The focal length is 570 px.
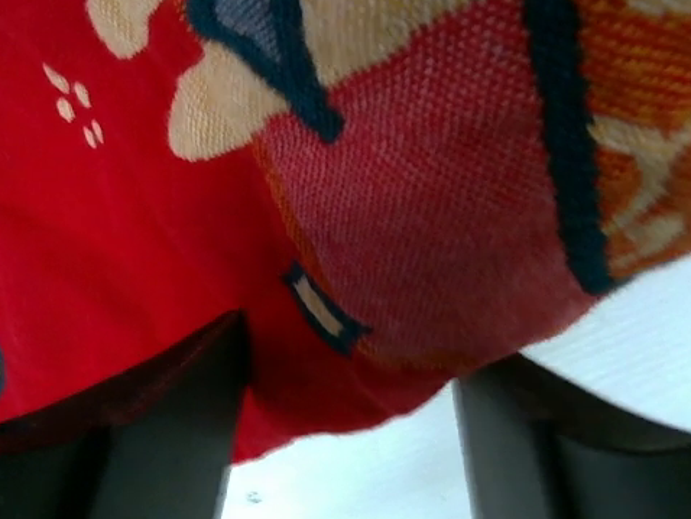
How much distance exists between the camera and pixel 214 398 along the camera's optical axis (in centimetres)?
11.6

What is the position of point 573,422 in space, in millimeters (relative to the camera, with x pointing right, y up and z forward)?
(31, -22, 74)

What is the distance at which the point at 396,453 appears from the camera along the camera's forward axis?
220mm

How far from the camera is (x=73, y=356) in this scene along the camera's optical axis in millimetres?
165

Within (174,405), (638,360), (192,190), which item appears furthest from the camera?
(638,360)

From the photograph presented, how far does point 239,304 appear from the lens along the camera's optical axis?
0.140m

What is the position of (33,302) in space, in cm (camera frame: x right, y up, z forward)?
(-9.0, -1.2, 16.4)

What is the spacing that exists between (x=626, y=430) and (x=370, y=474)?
170 mm

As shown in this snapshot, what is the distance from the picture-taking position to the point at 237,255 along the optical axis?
13.1 cm

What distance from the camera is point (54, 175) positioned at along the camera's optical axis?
151mm

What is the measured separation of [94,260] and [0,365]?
1.95 inches

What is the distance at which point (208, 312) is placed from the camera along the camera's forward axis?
14.7 cm

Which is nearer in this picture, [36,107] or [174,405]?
[174,405]

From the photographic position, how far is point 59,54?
135 mm

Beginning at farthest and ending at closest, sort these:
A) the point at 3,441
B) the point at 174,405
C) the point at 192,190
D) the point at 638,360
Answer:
1. the point at 638,360
2. the point at 192,190
3. the point at 174,405
4. the point at 3,441

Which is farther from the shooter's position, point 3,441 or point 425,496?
point 425,496

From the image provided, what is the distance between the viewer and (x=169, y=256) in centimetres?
14.4

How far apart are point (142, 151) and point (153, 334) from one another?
52mm

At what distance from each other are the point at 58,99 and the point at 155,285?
5.2 centimetres

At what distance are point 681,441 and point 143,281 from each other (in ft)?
0.427

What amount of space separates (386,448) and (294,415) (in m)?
0.092

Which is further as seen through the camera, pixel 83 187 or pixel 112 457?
pixel 83 187

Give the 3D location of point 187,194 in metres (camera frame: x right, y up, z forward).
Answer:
(-0.036, 0.015, 0.131)
